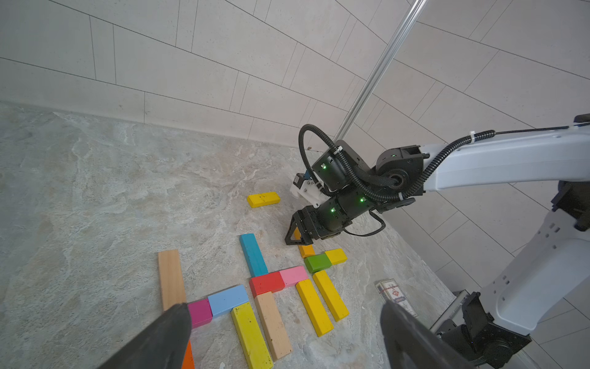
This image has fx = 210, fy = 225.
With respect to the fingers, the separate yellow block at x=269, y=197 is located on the left.
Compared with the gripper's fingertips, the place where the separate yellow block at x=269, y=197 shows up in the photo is higher.
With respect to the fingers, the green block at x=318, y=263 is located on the right.
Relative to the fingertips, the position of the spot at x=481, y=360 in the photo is lower.
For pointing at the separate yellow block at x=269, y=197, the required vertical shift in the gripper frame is down.
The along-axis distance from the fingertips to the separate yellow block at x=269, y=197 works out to 41 cm.
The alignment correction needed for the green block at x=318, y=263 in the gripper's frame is 7 cm to the right and 25 cm down.
